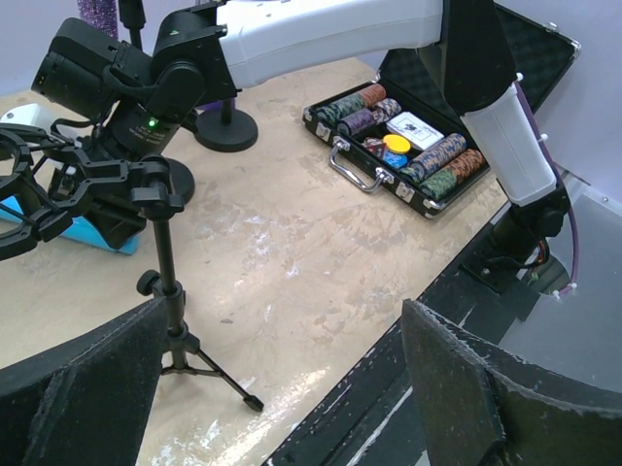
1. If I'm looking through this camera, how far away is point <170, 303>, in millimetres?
About 324 mm.
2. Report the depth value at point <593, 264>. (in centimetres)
That's 66.3 cm.
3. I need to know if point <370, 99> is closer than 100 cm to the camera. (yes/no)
Yes.
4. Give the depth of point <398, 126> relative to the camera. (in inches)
I'd estimate 30.8 in.
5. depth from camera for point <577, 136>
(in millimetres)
I'd say 776 mm.
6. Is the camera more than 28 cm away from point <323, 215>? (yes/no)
Yes.
